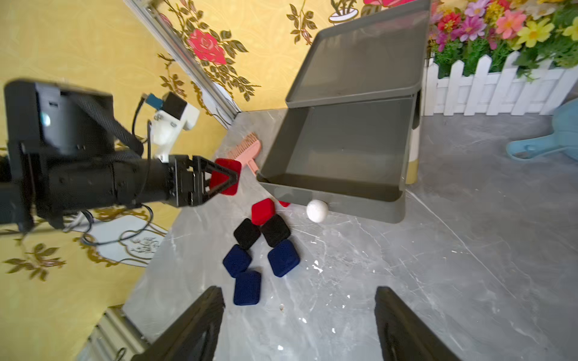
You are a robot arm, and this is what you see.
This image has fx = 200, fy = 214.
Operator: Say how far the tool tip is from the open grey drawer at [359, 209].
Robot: 16.0 cm
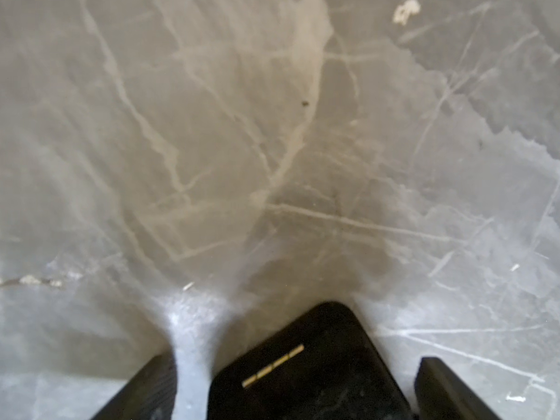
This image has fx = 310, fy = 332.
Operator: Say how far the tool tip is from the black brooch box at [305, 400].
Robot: 0.9 cm
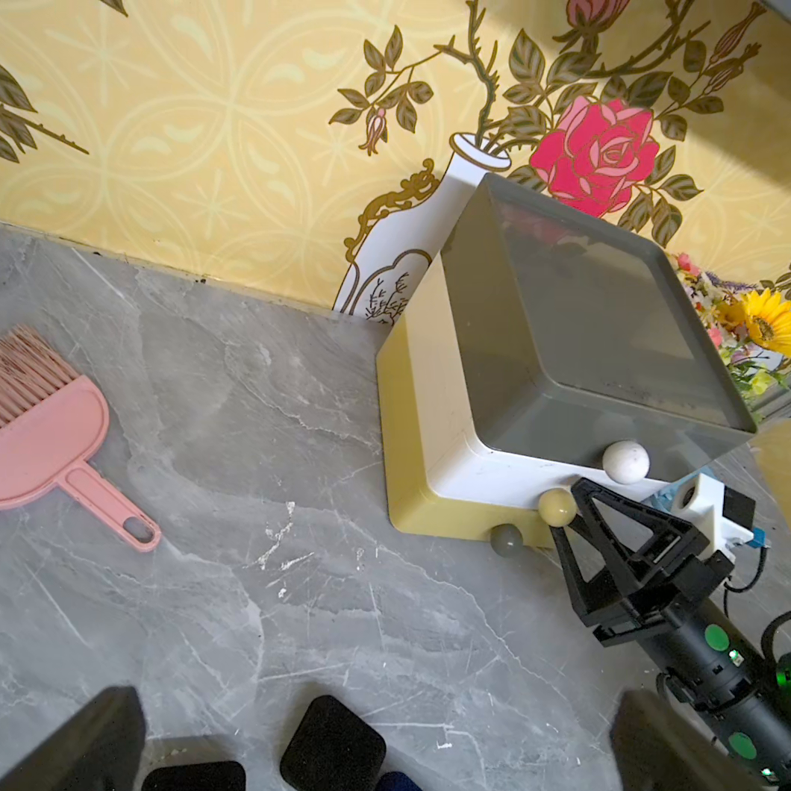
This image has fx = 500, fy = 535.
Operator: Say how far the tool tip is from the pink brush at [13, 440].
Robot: 36.6 cm
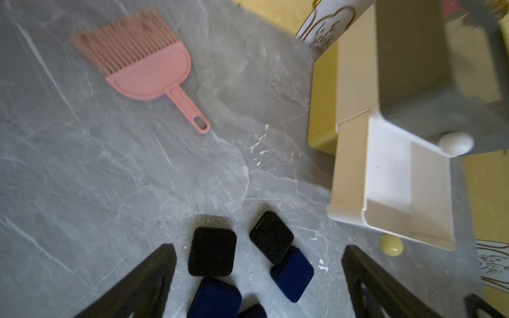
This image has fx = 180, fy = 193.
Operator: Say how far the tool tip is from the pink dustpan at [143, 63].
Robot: 28.9 cm
